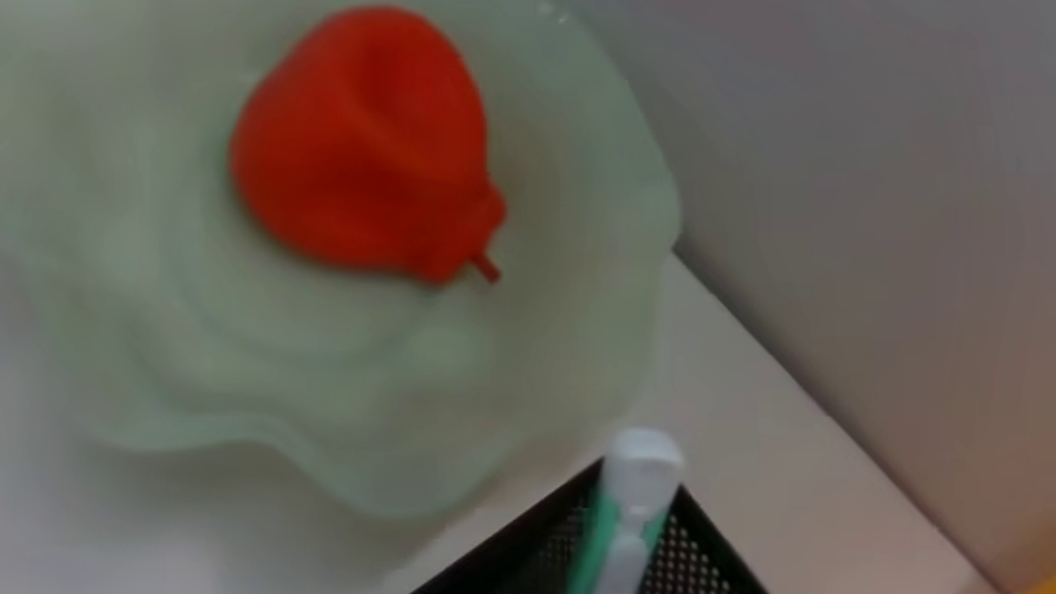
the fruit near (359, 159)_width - 8.0 cm
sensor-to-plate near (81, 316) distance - 34.1 cm
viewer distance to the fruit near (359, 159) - 34.2 cm
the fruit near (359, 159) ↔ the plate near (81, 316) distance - 9.3 cm
